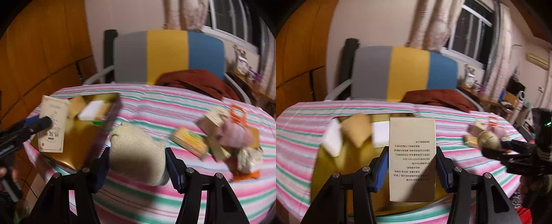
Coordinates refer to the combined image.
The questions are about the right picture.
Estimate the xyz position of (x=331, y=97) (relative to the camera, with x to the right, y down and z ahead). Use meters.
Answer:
(-0.527, -0.152, 0.534)

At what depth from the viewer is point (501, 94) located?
1.451 metres

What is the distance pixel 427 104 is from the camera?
586 mm

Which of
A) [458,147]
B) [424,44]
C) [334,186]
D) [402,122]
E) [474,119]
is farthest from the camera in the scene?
[424,44]

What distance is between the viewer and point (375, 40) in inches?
35.83

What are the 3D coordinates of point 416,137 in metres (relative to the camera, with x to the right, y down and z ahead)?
(0.004, 0.018, 0.106)

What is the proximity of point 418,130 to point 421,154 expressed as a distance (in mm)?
24

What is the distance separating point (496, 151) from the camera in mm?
152

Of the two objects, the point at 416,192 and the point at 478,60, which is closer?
the point at 416,192

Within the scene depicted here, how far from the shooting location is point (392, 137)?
4.17 inches

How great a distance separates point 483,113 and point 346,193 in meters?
0.853

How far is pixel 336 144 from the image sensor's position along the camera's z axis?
215mm

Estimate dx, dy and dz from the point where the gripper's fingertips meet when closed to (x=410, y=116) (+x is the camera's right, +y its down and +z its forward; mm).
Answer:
(-6, -47, 218)

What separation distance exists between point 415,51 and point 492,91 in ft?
4.775

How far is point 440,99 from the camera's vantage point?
0.599 metres

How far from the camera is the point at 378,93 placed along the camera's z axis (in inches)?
38.01

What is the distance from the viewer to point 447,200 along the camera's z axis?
0.564 feet

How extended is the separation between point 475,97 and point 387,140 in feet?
3.791

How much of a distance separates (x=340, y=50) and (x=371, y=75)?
651mm

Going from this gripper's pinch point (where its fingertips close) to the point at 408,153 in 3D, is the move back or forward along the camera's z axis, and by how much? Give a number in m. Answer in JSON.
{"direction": "back", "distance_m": 0.029}

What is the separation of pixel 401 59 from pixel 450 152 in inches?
36.41

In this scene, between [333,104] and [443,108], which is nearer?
[333,104]

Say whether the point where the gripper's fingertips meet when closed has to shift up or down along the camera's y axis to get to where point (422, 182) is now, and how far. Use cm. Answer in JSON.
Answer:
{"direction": "down", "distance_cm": 2.6}

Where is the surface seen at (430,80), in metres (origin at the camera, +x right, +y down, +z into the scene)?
(0.190, -0.405, 1.012)

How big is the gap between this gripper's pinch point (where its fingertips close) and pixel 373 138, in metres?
0.169

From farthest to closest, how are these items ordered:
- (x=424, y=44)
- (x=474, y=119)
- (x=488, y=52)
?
(x=488, y=52) → (x=424, y=44) → (x=474, y=119)

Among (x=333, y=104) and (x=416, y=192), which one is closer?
(x=416, y=192)
